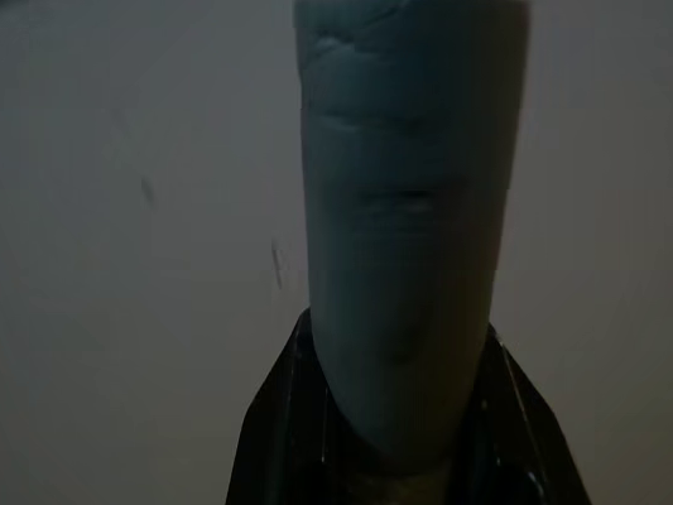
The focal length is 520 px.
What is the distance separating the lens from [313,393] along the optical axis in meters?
0.072

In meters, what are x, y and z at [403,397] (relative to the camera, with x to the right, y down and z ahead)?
(0.009, 0.018, 0.065)

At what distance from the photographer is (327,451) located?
0.214ft

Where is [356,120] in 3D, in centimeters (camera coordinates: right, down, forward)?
(0.2, -1.4, 5.6)

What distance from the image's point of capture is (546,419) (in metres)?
0.071

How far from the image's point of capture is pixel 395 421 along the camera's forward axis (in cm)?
6.7

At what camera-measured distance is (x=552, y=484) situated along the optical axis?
63 millimetres

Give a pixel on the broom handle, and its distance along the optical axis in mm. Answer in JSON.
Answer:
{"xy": [408, 239], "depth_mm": 57}

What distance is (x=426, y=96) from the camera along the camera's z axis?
54 millimetres

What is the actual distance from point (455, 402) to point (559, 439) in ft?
0.052

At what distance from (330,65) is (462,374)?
4.2 cm

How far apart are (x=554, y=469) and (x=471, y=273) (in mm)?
28

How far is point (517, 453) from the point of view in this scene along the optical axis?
64 mm

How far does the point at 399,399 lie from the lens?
0.065 meters
